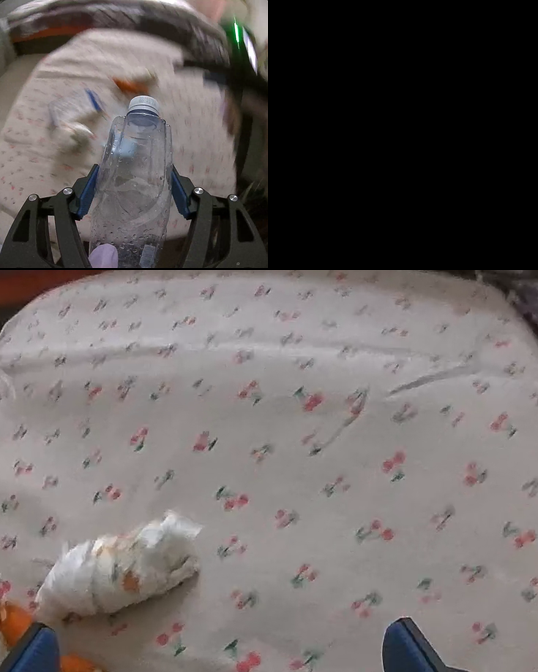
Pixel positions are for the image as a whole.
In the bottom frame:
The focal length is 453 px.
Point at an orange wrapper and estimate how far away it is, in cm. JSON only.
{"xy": [77, 669], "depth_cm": 19.3}
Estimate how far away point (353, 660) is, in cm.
18.6
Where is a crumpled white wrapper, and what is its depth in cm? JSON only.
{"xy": [125, 570], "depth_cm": 20.5}
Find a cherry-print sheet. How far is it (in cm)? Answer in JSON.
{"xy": [341, 434], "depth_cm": 24.3}
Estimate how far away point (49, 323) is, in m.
0.39
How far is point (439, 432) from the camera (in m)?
0.23
